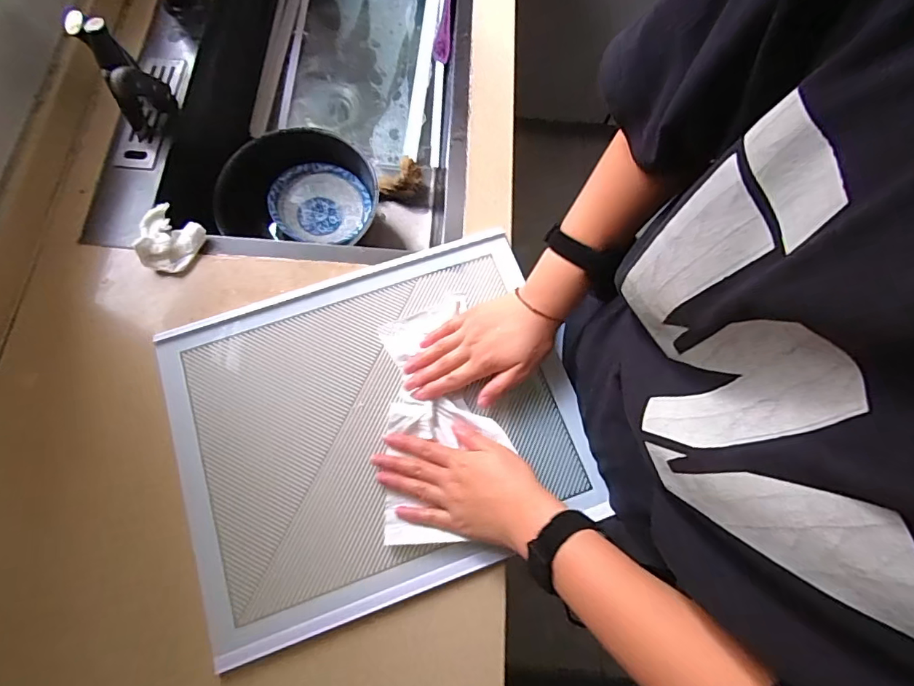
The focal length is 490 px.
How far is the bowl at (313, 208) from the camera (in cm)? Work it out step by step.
Opposite edges: (266, 203), (374, 203)
Real size ≈ 16.8 cm
Size in pixels = 374 − 266 = 108 px
Depth = focal length × real size / size in pixels = 490 × 16.8 / 108 = 76.2 cm
